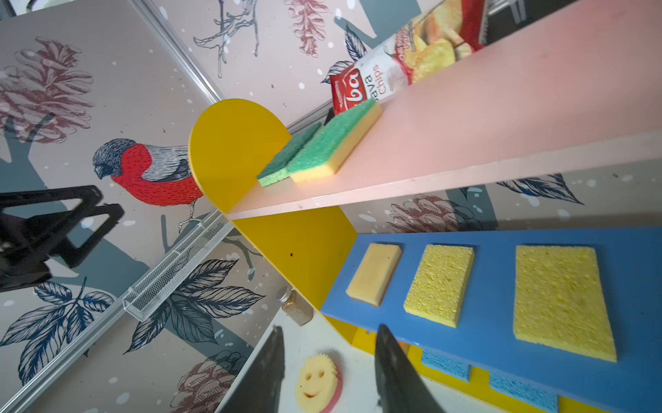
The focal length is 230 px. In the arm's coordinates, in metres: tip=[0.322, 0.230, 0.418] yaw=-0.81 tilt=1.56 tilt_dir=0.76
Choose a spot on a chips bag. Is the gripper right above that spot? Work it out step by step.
Chips bag: pixel (442, 35)
Where the gripper would land: (332, 342)
Offset right in the image ≈ 0.193 m
Offset up in the image ≈ 0.288 m
Image right, in the arm's axes = (cos(yaw), sin(yaw)) = (cos(-0.81), sin(-0.81)) = (0.689, -0.724)
Image up, in the arm's axes = (-sin(yaw), cos(yaw)) = (0.724, 0.689)
Move = offset right × image right + offset up × image up = 0.193 × (0.689, -0.724) + 0.288 × (0.724, 0.689) = (0.341, 0.059) m
New position = tip + move = (0.322, 0.230) + (0.341, 0.059) = (0.663, 0.289) m
Distance to move = √(0.341² + 0.059²) = 0.346 m
Lined up (within 0.02 m)? 0.346 ≥ 0.02, so no
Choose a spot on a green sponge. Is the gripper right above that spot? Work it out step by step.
Green sponge: pixel (274, 172)
Where the gripper would land: (332, 342)
Offset right in the image ≈ -0.074 m
Offset up in the image ≈ 0.243 m
Image right, in the arm's axes = (cos(yaw), sin(yaw)) = (cos(-0.81), sin(-0.81)) = (0.689, -0.724)
Image up, in the arm's axes = (-sin(yaw), cos(yaw)) = (0.724, 0.689)
Move = offset right × image right + offset up × image up = -0.074 × (0.689, -0.724) + 0.243 × (0.724, 0.689) = (0.125, 0.221) m
New position = tip + move = (0.322, 0.230) + (0.125, 0.221) = (0.447, 0.451) m
Distance to move = √(0.125² + 0.221²) = 0.254 m
Lined up (within 0.02 m)? 0.254 ≥ 0.02, so no
